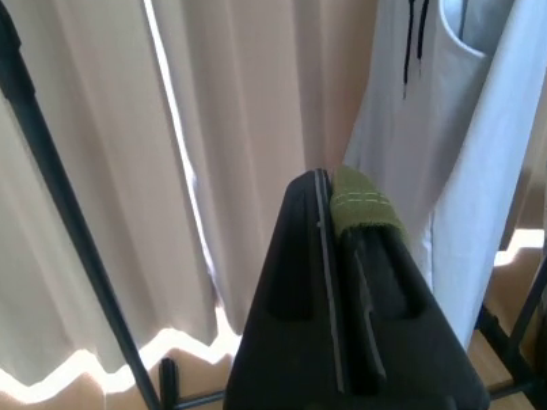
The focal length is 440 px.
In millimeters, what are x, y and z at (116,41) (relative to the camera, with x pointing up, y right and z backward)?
(229, -217, -629)

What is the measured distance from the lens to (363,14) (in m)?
0.70

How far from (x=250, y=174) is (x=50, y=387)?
710 millimetres

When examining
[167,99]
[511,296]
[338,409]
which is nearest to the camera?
[338,409]

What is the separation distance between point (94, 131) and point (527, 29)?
658mm

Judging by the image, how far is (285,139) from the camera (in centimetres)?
78.7

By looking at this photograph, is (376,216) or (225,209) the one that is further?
(225,209)

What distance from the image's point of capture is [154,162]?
76.2cm

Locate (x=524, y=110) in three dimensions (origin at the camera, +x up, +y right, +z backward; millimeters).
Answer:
(68, 181, -305)

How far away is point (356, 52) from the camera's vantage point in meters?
0.74

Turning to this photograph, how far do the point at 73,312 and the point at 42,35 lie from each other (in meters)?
0.59

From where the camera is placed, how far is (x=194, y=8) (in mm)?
626

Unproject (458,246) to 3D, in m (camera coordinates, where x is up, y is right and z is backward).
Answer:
(-0.037, 0.168, -0.388)

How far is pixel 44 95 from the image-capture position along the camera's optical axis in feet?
2.18

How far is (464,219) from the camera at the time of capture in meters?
0.37

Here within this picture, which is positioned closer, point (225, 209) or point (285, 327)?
point (285, 327)

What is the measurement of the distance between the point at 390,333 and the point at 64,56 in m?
0.71

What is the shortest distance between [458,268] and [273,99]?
0.45 m

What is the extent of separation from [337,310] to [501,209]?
327mm

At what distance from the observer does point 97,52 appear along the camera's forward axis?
2.129 feet

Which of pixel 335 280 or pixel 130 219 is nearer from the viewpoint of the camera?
pixel 335 280

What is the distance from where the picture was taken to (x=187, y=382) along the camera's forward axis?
1.03m

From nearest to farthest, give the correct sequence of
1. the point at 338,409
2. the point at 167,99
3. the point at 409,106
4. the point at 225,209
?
the point at 338,409 → the point at 409,106 → the point at 167,99 → the point at 225,209
